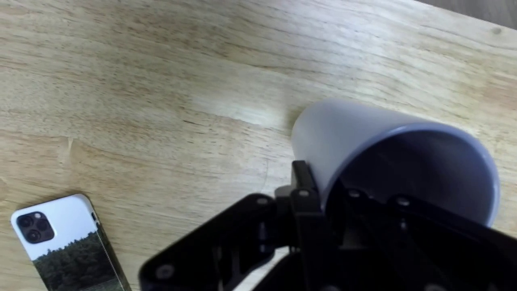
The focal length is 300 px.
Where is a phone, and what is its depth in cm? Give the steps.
Location: (56, 225)
Edges: (36, 268), (105, 235)
Size in the image = sqrt((105 - 36)**2 + (268 - 235)**2) = 76 px
True size ~ 7.6 cm
Distance = focal length * true size / size in the image = 300 * 7.6 / 76 = 30.0 cm
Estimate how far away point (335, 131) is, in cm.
15.5
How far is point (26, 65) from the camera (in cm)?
25.7
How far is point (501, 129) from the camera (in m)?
0.294
